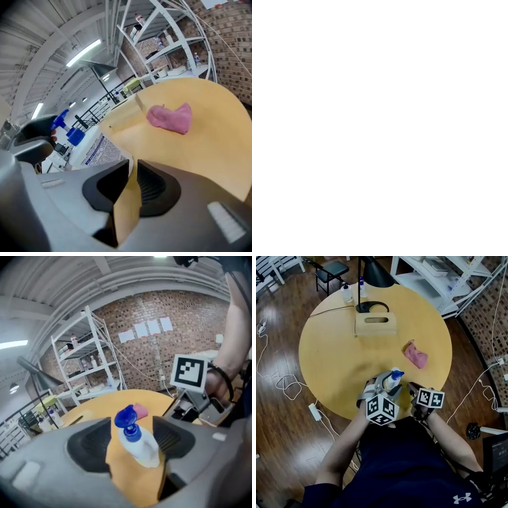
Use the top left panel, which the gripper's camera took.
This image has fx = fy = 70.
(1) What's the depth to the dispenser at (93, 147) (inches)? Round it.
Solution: 5 inches
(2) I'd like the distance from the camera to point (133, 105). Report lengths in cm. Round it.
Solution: 36 centimeters
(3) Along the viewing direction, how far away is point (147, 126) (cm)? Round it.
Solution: 25 centimeters
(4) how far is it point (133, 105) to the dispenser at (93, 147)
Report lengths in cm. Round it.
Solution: 29 centimeters
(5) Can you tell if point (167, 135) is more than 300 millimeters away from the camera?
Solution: no
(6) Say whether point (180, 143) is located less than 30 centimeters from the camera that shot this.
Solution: yes
